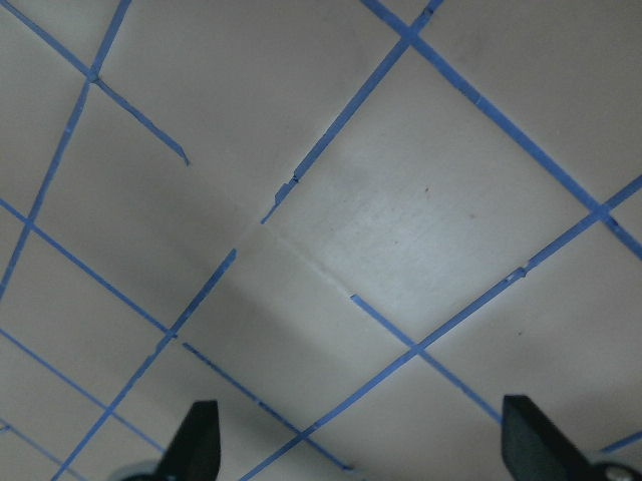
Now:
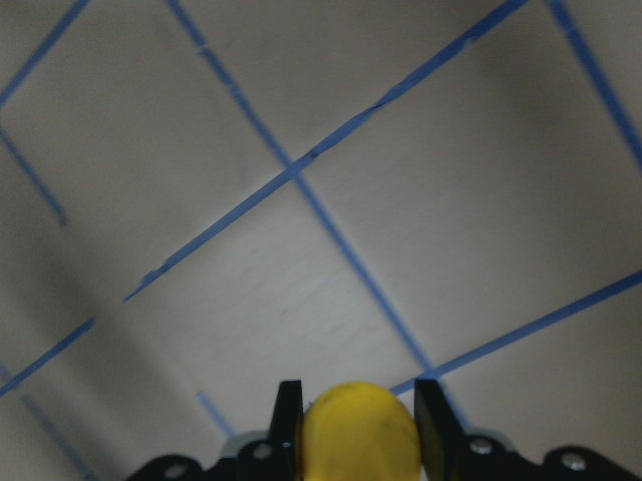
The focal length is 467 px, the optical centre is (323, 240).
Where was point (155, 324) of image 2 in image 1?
[296, 238]
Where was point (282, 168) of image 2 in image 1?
[398, 36]
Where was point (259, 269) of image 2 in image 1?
[391, 152]
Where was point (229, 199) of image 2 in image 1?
[348, 87]
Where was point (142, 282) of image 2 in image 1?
[277, 198]
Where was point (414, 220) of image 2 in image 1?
[551, 50]
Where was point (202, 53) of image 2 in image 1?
out of view
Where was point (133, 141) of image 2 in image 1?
[243, 56]
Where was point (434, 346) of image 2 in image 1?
[591, 183]
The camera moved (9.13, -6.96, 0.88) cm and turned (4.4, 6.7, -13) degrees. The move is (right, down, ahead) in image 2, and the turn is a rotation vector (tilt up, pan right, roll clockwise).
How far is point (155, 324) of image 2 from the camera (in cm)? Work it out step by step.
Match in image 1: (296, 238)
Lens distortion: small
Corrected for the turn = (296, 238) rotated by (-4.4, -6.7, 13) degrees = (238, 261)
Disparity in x = 238 − 155 = 83 px
Pixels from centre = 238 − 323 = -85 px
Depth = (focal length × move right − pixels from centre × move ahead) ÷ disparity = (467 × 9.13 − (-85) × 0.88) ÷ 83 = (4263.71 − (-74.8)) ÷ 83 = 4338.51 ÷ 83 = 52.3 cm
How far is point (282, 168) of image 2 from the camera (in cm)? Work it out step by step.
Match in image 1: (398, 36)
Lens distortion: small
Corrected for the turn = (398, 36) rotated by (-4.4, -6.7, 13) degrees = (380, 95)
Disparity in x = 380 − 282 = 98 px
Pixels from centre = 380 − 323 = 57 px
Depth = (focal length × move right − pixels from centre × move ahead) ÷ disparity = (467 × 9.13 − 57 × 0.88) ÷ 98 = (4263.71 − 50.16) ÷ 98 = 4213.55 ÷ 98 = 43.0 cm
